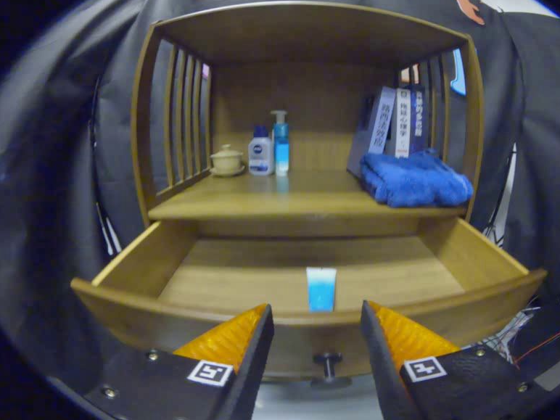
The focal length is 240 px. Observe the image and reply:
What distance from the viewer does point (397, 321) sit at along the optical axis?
104 mm

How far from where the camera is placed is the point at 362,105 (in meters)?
0.610

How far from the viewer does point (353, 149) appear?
2.095 ft

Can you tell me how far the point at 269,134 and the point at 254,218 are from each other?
0.415 metres

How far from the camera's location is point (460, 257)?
1.043 ft

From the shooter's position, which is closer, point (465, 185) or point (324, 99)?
point (465, 185)

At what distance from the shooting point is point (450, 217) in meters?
0.352

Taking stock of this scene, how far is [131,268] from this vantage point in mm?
276

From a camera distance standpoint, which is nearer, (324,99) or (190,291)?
(190,291)

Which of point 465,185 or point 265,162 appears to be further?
point 265,162

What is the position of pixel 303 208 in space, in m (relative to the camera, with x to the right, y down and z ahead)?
(0.035, -0.003, 0.359)

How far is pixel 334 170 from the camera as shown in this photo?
0.671 m

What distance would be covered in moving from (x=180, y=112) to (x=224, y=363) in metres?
0.542

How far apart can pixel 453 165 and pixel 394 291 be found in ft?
2.459

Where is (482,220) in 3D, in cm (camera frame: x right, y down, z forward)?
(109.0, 5.5, 94.5)

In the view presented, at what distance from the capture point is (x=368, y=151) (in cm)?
53.3

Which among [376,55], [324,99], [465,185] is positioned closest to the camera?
[465,185]

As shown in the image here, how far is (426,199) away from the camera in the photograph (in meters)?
0.329

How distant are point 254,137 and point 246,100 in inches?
5.95

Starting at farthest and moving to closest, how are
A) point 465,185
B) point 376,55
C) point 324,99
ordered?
point 324,99 → point 376,55 → point 465,185

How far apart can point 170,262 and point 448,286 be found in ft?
1.628

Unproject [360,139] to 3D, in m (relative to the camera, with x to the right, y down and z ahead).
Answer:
(0.213, -0.224, 0.598)

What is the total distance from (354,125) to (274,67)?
319 millimetres
